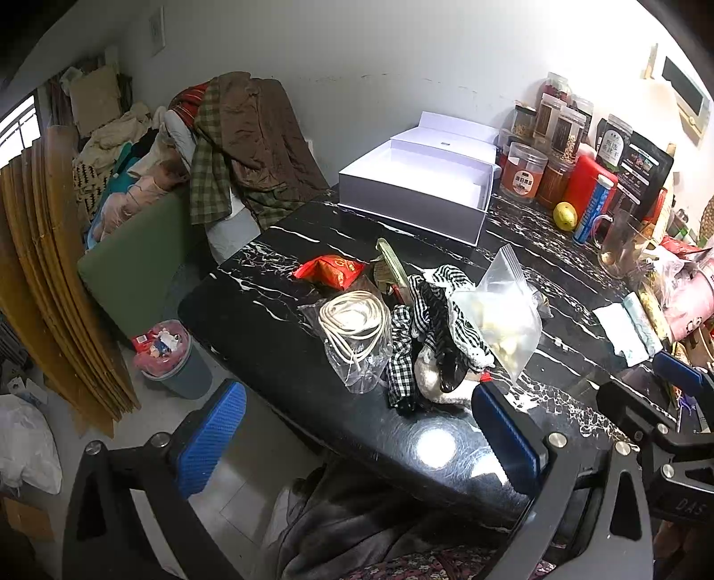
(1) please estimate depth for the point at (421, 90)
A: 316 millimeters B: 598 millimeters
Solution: B
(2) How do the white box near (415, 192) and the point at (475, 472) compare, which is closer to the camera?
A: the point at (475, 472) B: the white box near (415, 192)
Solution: A
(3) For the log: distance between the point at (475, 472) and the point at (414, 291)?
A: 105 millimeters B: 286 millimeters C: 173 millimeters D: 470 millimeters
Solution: C
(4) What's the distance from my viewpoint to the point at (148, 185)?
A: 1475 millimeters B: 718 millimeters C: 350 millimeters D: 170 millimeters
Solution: B
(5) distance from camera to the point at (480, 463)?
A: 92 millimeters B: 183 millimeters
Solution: B
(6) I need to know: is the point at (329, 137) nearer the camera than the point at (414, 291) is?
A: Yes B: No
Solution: B
